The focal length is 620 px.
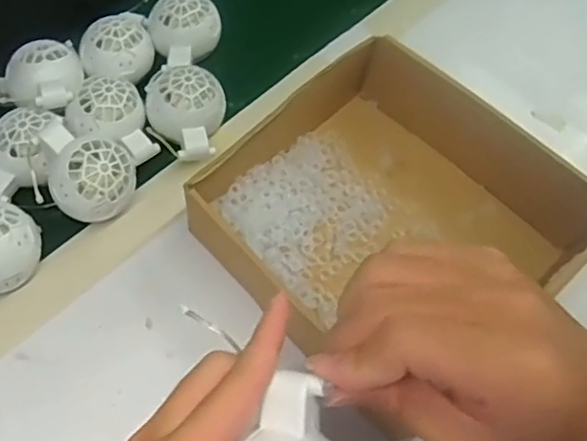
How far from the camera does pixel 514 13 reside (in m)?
0.592

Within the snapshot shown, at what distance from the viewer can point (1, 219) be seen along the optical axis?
0.398 m

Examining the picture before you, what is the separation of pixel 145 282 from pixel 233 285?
6.4cm

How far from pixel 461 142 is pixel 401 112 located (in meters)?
0.051

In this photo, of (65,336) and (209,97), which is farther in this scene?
(209,97)

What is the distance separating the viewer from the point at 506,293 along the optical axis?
0.833ft

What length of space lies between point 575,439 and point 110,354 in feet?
0.927

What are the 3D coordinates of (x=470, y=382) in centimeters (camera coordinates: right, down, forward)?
(5.9, 5.5, 23.8)

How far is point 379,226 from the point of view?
0.480 meters

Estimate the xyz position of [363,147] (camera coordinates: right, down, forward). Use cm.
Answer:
(5.4, -6.0, 50.8)

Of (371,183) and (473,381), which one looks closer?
(473,381)

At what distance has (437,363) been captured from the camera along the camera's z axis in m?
0.239

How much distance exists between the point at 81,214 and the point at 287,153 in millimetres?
167

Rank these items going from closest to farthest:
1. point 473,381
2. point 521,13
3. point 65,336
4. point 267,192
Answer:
point 473,381 < point 65,336 < point 267,192 < point 521,13

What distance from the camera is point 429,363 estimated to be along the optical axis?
24.0 centimetres

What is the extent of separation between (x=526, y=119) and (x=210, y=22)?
27.5 centimetres

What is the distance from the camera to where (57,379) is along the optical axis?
414 millimetres

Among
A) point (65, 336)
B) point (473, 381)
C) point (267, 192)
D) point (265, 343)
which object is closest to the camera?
point (473, 381)

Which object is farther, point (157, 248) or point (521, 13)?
point (521, 13)

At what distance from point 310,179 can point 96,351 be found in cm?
20.3

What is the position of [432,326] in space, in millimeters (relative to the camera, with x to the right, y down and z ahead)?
(48, 37, 243)

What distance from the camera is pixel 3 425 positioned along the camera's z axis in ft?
1.289

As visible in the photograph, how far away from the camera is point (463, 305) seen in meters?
0.249
